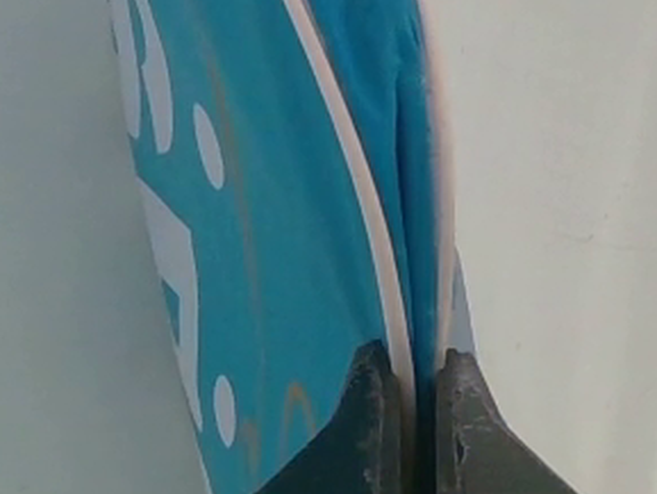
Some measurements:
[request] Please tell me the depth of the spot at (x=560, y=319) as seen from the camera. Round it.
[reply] 0.52 m
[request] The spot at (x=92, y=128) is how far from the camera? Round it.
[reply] 0.33 m
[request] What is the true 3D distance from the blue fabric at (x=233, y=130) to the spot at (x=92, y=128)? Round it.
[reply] 0.17 m
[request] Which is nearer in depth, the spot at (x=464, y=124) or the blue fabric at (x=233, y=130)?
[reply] the blue fabric at (x=233, y=130)
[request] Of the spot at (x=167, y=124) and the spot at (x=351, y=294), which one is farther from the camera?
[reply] the spot at (x=167, y=124)
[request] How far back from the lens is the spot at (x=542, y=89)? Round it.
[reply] 0.47 m
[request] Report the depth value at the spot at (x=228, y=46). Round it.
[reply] 0.16 m
